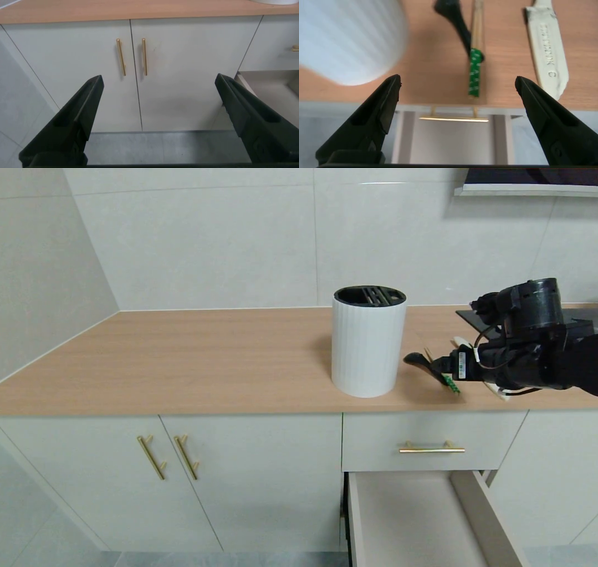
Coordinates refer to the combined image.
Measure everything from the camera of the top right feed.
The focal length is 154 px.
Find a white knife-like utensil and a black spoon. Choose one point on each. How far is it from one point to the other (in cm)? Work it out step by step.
White knife-like utensil: pixel (546, 46), depth ≈ 21.0 cm
Black spoon: pixel (455, 23), depth ≈ 23.5 cm
Difference in the image plane ≈ 13.1 cm
Depth difference = 23.5 − 21.0 = 2.5 cm
Straight-line distance = √(difference in the image plane² + depth difference²) = √(13.1² + 2.5²) = 13.3 cm
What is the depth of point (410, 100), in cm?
20.8
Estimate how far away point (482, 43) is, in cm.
23.0
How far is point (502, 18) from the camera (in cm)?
24.4
